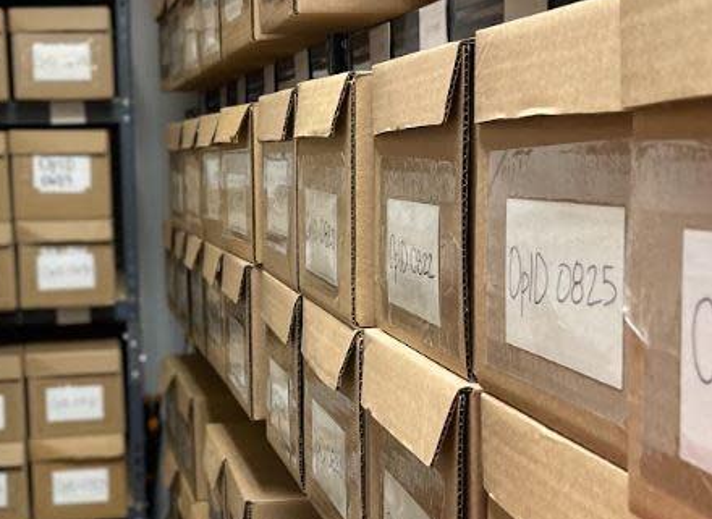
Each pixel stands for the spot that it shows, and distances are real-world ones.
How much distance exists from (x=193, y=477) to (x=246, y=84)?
778 millimetres

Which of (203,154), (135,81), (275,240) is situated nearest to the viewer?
(275,240)

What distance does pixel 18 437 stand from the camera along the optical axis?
2333mm

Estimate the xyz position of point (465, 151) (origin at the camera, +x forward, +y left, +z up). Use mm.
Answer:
(665, -68, 69)

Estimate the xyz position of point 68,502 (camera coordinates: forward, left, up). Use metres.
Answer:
(2.39, 0.70, -0.59)

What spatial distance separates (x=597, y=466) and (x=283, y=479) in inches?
39.1

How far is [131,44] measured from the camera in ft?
8.71

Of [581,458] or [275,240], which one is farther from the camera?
[275,240]

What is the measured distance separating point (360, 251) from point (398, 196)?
0.10 meters

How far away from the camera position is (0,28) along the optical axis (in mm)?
2283

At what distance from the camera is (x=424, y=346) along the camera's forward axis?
0.77 m

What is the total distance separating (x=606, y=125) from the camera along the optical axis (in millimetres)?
509

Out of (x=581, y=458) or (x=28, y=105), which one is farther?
(x=28, y=105)

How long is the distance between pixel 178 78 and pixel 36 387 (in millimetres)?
807

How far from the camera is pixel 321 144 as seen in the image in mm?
1019

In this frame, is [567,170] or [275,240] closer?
[567,170]

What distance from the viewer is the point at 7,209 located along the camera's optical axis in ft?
7.48

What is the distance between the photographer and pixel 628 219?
0.47 meters

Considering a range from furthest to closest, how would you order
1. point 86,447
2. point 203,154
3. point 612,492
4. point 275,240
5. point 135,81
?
1. point 135,81
2. point 86,447
3. point 203,154
4. point 275,240
5. point 612,492

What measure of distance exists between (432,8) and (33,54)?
156 centimetres

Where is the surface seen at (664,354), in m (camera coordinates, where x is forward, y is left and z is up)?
(0.42, -0.12, -0.04)

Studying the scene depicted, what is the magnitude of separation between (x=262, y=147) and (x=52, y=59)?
1.23 meters

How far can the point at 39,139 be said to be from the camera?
230cm
